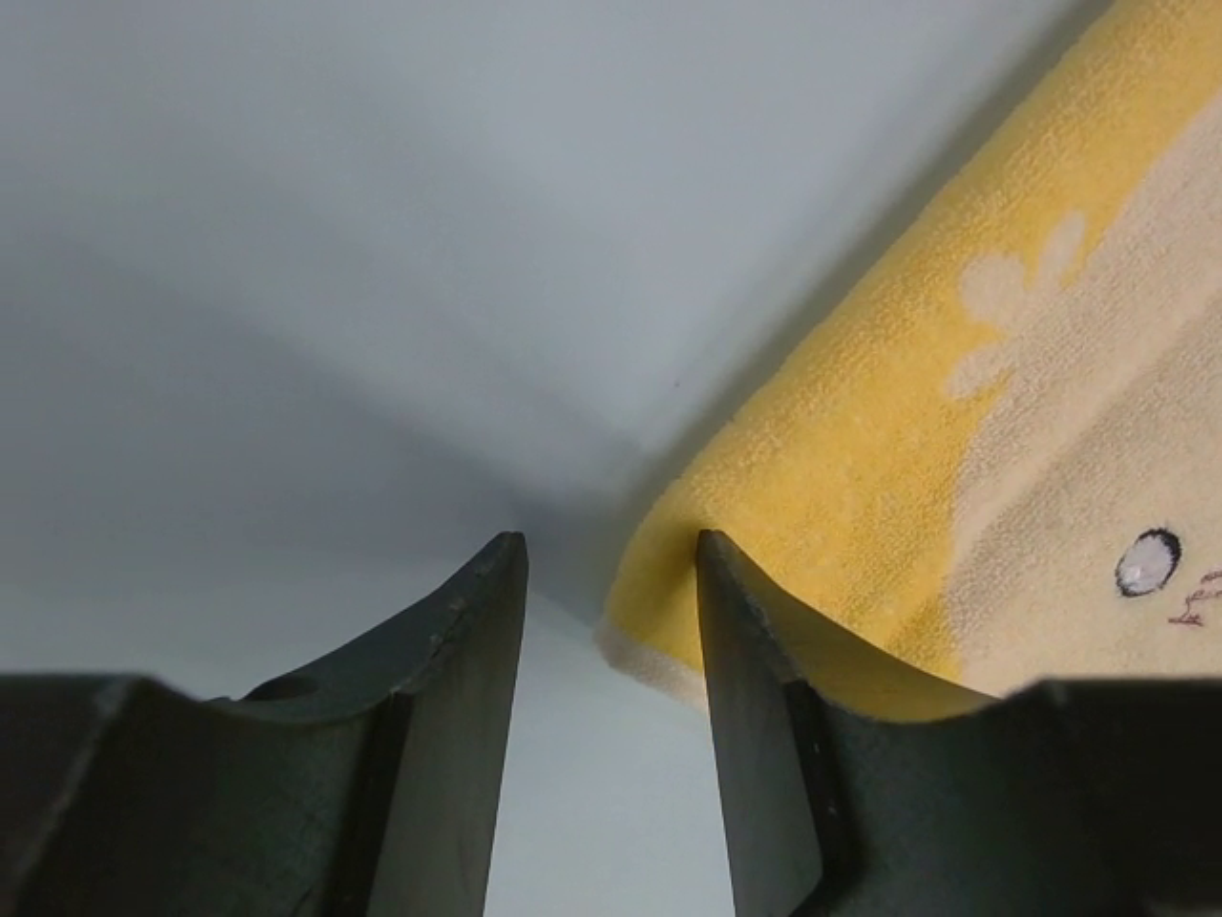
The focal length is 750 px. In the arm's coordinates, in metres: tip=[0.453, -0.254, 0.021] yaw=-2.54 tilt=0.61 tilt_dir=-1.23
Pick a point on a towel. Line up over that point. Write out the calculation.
Towel: at (974, 469)
Spot straight below the gripper: (600, 533)
Error right in the picture: about 0.087 m
Error up in the picture: about 0.010 m
Picture right, in the arm's axes = (cos(yaw), sin(yaw)) = (cos(-2.54), sin(-2.54)) = (-0.824, -0.566)
Picture up, in the arm's axes = (-sin(yaw), cos(yaw)) = (0.566, -0.824)
Move = error right * picture right + error up * picture up = 0.087 * (-0.824, -0.566) + 0.010 * (0.566, -0.824) = (-0.066, -0.057) m
New position = tip + move = (0.453, -0.254) + (-0.066, -0.057) = (0.387, -0.311) m
Distance to move = sqrt((-0.066)^2 + (-0.057)^2) = 0.087 m
Lined up already (within 0.02 m)? 0.087 >= 0.02, so no
